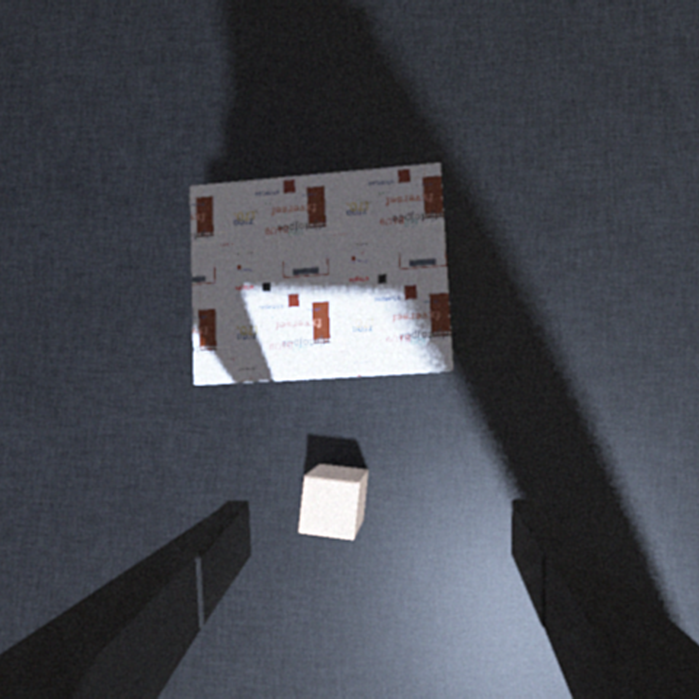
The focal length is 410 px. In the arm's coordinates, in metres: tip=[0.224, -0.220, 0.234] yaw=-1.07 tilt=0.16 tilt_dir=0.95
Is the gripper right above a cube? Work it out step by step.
Cube: pixel (334, 501)
Spot straight below the gripper: (411, 445)
Error right in the picture ≈ -0.044 m
Error up in the picture ≈ -0.027 m
Picture right, in the arm's axes = (cos(yaw), sin(yaw)) = (cos(-1.07), sin(-1.07)) = (0.480, -0.877)
Picture up, in the arm's axes = (-sin(yaw), cos(yaw)) = (0.877, 0.480)
Move = error right × picture right + error up × picture up = -0.044 × (0.480, -0.877) + (-0.027) × (0.877, 0.480) = (-0.045, 0.026) m
Goal = tip + move = (0.224, -0.220) + (-0.045, 0.026) = (0.179, -0.194) m
Length of the move = √((-0.045)² + 0.026²) = 0.052 m
Lined up (within 0.02 m)? 0.052 ≥ 0.02, so no
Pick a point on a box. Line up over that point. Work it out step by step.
Box: pixel (321, 277)
Spot straight below the gripper: (411, 445)
Error right in the picture ≈ -0.035 m
Error up in the picture ≈ 0.092 m
Picture right, in the arm's axes = (cos(yaw), sin(yaw)) = (cos(-1.07), sin(-1.07)) = (0.480, -0.877)
Picture up, in the arm's axes = (-sin(yaw), cos(yaw)) = (0.877, 0.480)
Move = error right × picture right + error up × picture up = -0.035 × (0.480, -0.877) + 0.092 × (0.877, 0.480) = (0.064, 0.075) m
Goal = tip + move = (0.224, -0.220) + (0.064, 0.075) = (0.288, -0.145) m
Length of the move = √(0.064² + 0.075²) = 0.099 m
Lined up before moving (within 0.02 m)? 0.099 ≥ 0.02, so no
